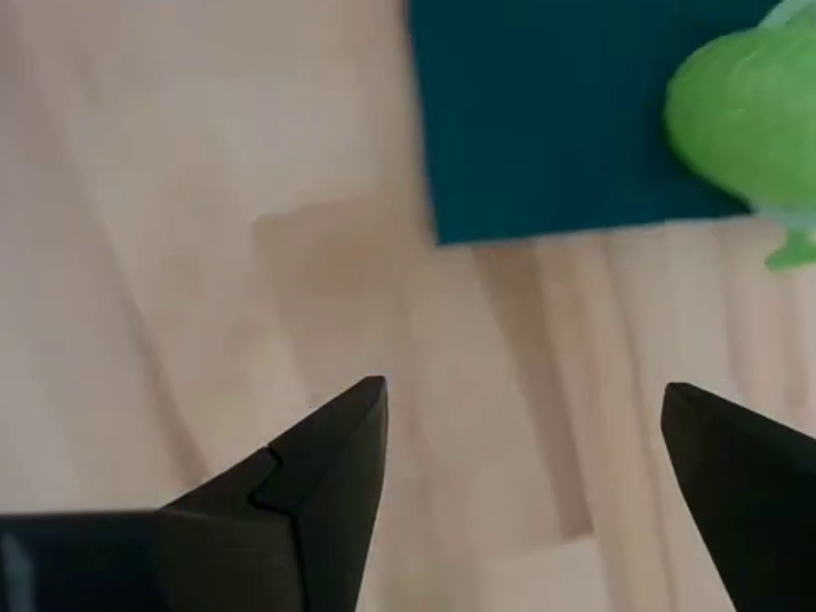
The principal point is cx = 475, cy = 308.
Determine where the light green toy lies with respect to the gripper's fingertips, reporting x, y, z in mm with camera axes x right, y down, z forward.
(79, -71, 41)
